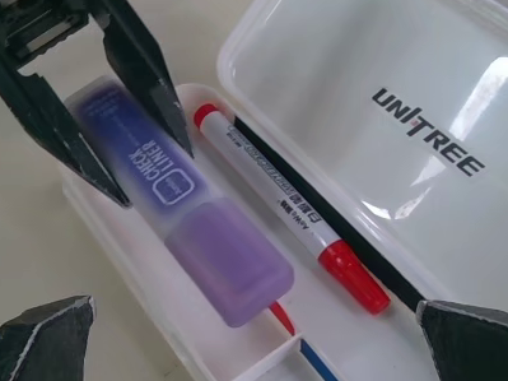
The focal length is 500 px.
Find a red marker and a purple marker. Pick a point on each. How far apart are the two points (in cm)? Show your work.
Red marker: at (306, 223), depth: about 21.0 cm
Purple marker: at (241, 272), depth: about 14.8 cm
Gap across the image: about 3.5 cm
Depth gap = 21.0 - 14.8 = 6.2 cm
Distance = sqrt(gap across the image^2 + depth gap^2) = sqrt(3.5^2 + 6.2^2) = 7.1 cm
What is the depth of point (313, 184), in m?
0.223
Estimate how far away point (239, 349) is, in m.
0.195
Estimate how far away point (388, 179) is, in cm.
20.6
